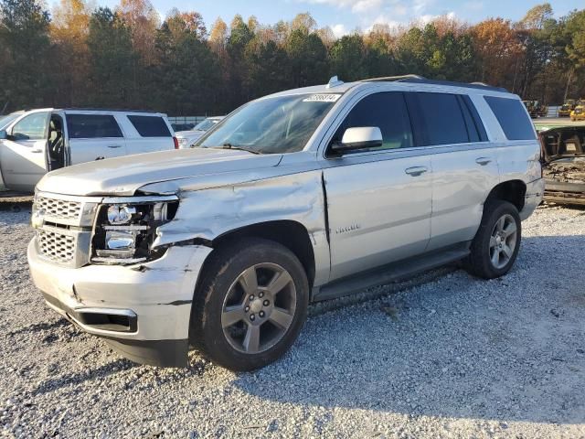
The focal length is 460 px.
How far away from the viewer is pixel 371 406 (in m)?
2.82

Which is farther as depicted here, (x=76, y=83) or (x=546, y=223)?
(x=76, y=83)

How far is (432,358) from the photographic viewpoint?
336 cm

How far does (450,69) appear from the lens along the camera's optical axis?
6738 cm

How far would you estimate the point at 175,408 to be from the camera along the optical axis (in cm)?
277

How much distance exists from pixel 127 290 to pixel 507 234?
4.19 m

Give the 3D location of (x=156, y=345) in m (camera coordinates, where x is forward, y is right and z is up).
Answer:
(2.73, -0.80, -0.74)

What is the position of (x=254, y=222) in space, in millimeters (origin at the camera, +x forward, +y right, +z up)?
(2986, -245, -21)

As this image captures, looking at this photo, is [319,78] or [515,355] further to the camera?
[319,78]

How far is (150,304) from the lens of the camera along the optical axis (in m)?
2.62

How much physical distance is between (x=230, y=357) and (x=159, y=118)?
8.54 m

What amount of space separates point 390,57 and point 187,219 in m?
66.9

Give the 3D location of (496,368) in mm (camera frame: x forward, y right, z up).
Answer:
(3234, 1429, -1039)

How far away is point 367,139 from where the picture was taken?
3.29 metres

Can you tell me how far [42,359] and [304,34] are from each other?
204ft

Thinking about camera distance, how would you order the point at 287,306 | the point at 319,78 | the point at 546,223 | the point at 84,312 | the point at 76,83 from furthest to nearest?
the point at 319,78, the point at 76,83, the point at 546,223, the point at 287,306, the point at 84,312

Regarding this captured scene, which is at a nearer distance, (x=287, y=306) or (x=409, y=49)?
(x=287, y=306)

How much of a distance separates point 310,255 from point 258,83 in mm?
54262

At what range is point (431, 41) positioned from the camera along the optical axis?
68688 millimetres

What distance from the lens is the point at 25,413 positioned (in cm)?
268

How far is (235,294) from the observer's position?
3.10m

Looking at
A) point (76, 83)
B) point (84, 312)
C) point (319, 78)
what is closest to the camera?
point (84, 312)

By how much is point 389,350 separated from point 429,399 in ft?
2.04
